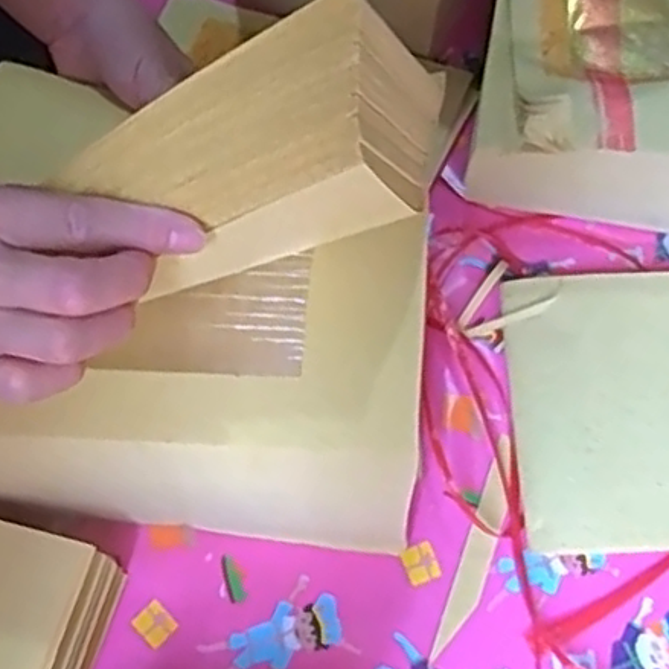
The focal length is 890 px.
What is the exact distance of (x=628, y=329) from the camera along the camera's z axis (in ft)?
1.674

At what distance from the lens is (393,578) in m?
0.480

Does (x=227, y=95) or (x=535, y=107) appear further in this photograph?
(x=535, y=107)

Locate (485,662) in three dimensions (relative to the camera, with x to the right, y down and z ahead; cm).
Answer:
(7.8, 16.9, 46.0)

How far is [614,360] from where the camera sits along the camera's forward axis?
50.3cm

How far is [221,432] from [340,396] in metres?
0.056

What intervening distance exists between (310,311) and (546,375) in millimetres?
158

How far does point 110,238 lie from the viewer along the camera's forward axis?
12.61 inches

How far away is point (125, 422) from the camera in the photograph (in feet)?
1.323

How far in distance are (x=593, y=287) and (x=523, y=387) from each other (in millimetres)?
77

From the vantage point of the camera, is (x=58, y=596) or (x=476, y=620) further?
(x=476, y=620)

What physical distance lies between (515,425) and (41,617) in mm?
264

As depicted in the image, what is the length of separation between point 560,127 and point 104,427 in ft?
0.894

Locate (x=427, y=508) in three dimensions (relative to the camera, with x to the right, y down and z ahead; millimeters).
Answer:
(51, 96, 492)

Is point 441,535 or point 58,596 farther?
point 441,535

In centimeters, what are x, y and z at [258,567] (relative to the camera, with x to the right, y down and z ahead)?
(-4.2, 12.8, 48.7)

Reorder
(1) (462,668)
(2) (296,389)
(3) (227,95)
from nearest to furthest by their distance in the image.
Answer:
(3) (227,95) < (2) (296,389) < (1) (462,668)

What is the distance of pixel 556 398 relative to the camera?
0.497 meters

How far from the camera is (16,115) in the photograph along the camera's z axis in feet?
1.491

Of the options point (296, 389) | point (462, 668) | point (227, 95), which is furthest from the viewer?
point (462, 668)

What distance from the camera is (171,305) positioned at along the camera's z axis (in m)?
0.432

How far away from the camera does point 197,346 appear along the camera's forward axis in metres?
0.419

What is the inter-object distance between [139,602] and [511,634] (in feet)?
0.653
